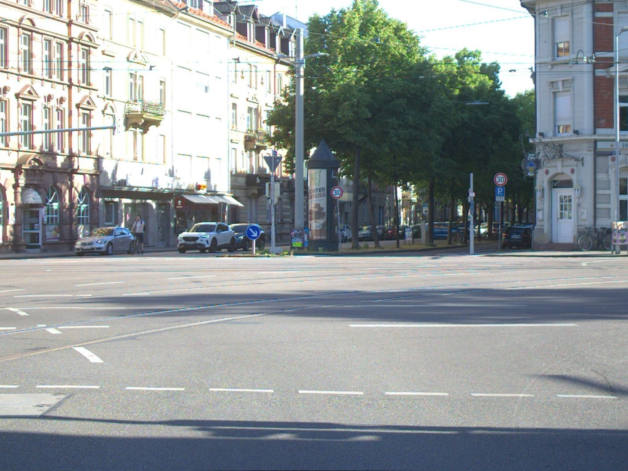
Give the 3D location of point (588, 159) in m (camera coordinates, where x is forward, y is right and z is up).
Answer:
(58.00, 11.84, 3.25)

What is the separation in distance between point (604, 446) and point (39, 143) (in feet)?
206

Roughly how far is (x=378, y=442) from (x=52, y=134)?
63317mm

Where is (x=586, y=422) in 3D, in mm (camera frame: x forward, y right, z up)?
(9580, 1940, -1322)

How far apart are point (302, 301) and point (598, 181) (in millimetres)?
38799

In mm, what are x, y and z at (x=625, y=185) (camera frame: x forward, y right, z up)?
(57628, 13299, 2140)

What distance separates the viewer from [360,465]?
8018 millimetres

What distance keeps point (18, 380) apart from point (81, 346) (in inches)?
120

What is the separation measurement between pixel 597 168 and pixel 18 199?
93.4 feet

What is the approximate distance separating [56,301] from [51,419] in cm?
1221

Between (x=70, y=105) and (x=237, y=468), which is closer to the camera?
(x=237, y=468)

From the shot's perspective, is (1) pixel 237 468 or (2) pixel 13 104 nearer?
(1) pixel 237 468

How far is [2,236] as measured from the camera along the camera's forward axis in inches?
2587

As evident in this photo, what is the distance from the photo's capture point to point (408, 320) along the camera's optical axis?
17.9 meters

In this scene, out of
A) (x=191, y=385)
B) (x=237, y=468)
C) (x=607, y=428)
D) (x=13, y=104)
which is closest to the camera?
(x=237, y=468)

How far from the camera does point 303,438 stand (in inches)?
346

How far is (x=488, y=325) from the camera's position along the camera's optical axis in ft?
56.8

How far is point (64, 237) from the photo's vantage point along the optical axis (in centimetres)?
7203

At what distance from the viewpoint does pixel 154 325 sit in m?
16.7

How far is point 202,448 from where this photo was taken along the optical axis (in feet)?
27.5

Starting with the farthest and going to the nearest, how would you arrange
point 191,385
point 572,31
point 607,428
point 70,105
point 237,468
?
point 70,105 → point 572,31 → point 191,385 → point 607,428 → point 237,468

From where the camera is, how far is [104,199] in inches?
2996

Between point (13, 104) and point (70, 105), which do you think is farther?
point (70, 105)
